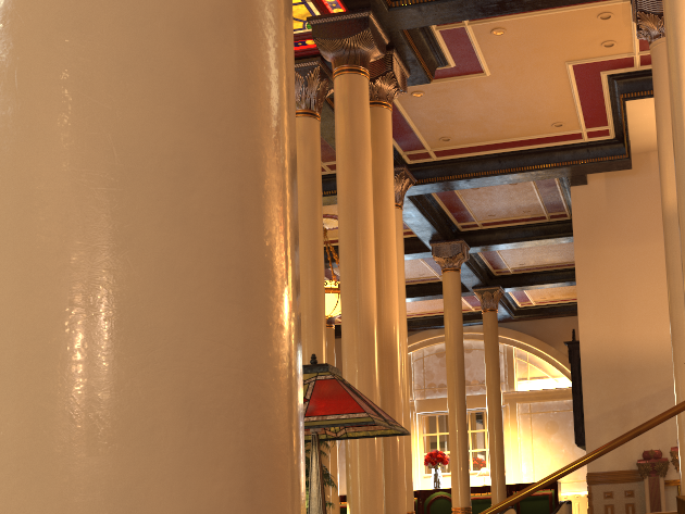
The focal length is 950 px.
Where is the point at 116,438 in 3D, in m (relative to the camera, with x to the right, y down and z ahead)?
(-0.13, 0.11, 0.57)

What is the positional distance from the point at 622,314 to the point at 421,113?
4.43m

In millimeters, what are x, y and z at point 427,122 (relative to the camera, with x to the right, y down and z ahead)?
(1155, -1827, 13334)

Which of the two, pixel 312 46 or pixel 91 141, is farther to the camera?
pixel 312 46

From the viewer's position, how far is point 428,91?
12.4 m

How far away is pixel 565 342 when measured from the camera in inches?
567

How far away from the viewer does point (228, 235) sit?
2.14 feet

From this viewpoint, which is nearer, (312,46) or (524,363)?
(312,46)

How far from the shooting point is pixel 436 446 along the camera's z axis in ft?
85.0

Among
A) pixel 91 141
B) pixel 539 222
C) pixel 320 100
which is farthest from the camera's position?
pixel 539 222

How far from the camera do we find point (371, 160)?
986 cm

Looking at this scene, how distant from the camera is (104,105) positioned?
0.62 metres

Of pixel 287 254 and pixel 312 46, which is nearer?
pixel 287 254

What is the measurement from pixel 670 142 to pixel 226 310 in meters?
9.03

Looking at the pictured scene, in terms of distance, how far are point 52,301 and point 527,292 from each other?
23619 millimetres

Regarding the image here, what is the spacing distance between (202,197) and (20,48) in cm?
13

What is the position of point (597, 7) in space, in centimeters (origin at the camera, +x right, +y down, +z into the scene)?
(270, -268, 1036)

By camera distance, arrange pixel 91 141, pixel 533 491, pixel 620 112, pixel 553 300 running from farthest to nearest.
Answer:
pixel 553 300 → pixel 620 112 → pixel 533 491 → pixel 91 141

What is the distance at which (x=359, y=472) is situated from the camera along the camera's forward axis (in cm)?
889

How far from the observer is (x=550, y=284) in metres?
21.5

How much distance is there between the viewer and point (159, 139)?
63 cm

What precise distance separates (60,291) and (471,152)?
554 inches

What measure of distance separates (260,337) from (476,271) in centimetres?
2004
